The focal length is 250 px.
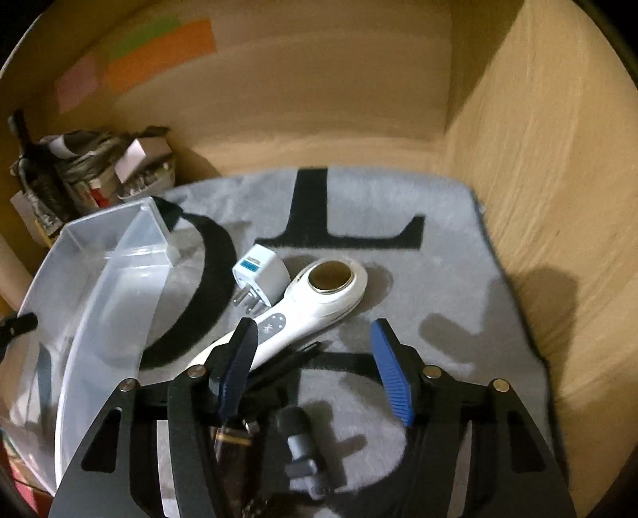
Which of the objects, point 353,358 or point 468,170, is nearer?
point 353,358

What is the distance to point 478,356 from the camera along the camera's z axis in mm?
142

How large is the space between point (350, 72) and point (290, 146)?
14.3 cm

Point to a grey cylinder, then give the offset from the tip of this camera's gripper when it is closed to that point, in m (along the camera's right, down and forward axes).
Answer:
(299, 442), offset (-0.008, 0.063, -0.019)

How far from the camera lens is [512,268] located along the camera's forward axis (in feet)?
0.564

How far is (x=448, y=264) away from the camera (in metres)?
0.202

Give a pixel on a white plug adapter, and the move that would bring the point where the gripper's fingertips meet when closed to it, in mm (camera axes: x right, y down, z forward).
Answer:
(259, 275), offset (-39, -29, 43)

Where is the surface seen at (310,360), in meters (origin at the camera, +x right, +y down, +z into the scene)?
(-0.002, 0.066, 0.160)

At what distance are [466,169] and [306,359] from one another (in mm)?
279

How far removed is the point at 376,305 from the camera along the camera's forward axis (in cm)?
18.5

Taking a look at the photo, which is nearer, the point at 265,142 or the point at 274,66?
the point at 274,66

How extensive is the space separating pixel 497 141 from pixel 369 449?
282mm

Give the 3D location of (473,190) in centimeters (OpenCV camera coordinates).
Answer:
(18.9, -8.7, 23.4)

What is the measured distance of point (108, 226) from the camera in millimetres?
198

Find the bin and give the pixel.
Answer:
[100,279]

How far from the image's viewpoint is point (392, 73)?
0.785 feet

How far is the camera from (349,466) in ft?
0.355

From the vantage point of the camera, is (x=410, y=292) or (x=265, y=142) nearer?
(x=410, y=292)

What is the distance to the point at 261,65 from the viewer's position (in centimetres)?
24.3

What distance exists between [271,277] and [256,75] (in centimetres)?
27.9
